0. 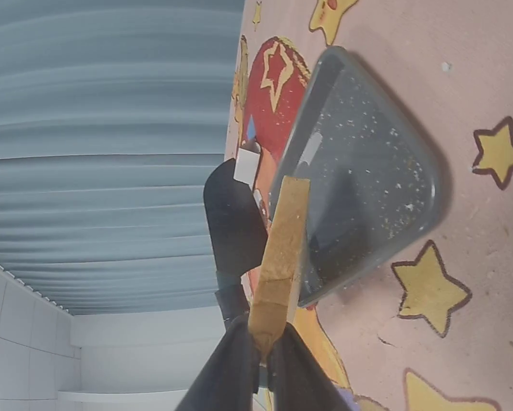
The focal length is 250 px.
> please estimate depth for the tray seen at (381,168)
About 3.9 in
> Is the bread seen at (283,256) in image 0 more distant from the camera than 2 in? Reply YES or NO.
YES
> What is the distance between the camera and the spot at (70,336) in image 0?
About 118.3 in
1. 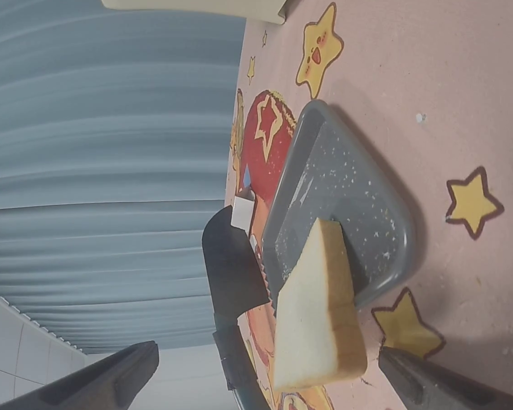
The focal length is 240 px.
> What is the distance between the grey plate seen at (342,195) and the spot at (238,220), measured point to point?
About 8.5 in
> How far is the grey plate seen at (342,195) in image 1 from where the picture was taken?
About 4.5 in
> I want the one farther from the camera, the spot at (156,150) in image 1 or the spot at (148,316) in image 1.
The spot at (148,316) in image 1
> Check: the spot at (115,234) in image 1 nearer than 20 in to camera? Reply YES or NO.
NO
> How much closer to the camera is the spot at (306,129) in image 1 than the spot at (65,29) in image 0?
18.6 in
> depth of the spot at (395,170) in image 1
About 3.3 in
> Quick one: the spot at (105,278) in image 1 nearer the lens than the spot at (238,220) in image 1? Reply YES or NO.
NO
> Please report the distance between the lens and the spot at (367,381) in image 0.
About 4.7 in
